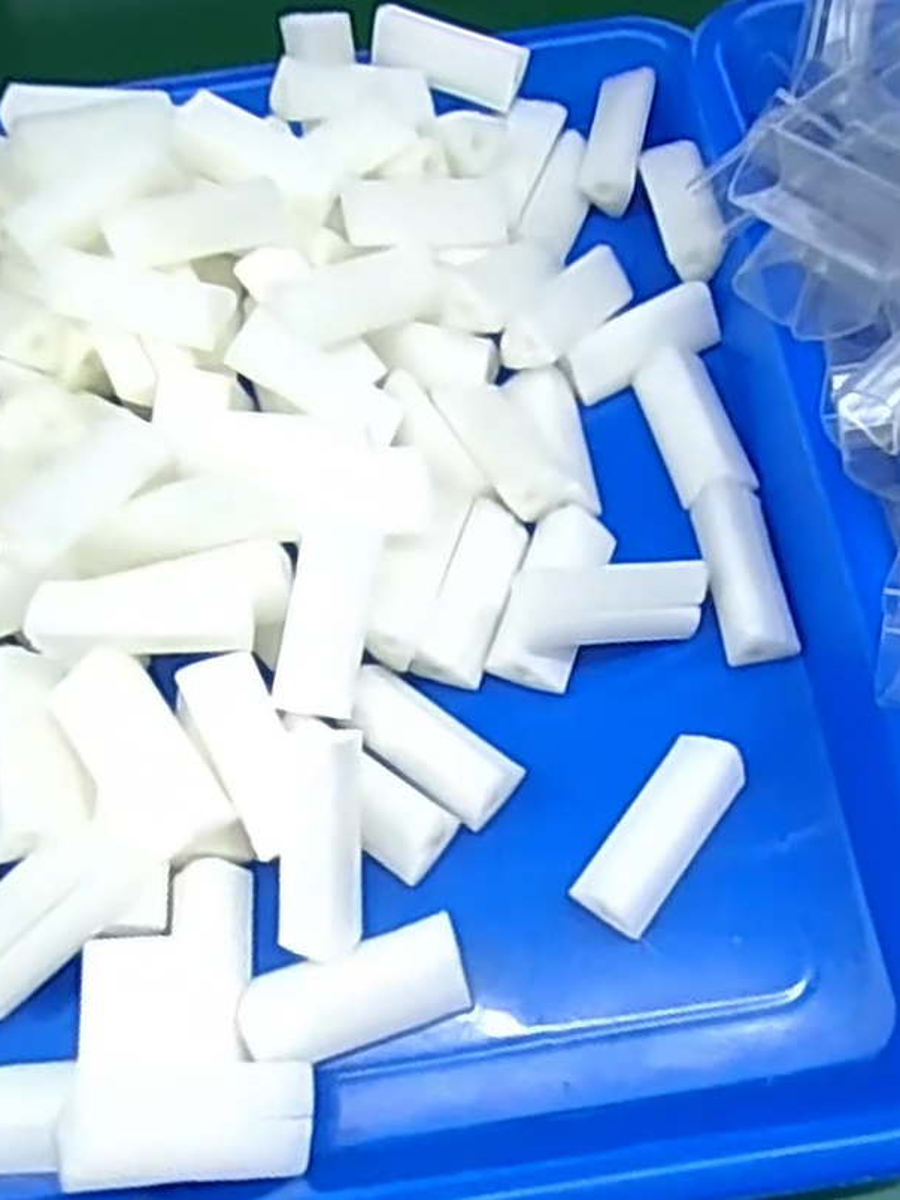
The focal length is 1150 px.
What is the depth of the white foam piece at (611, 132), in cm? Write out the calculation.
Edges: (641, 67), (611, 216)
Real size ≈ 4.8 cm
Apparent size = √((641 - 611)² + (216 - 67)²) = 152 px
Depth = focal length · real size / apparent size = 1150 · 4.8 / 152 = 36.3 cm
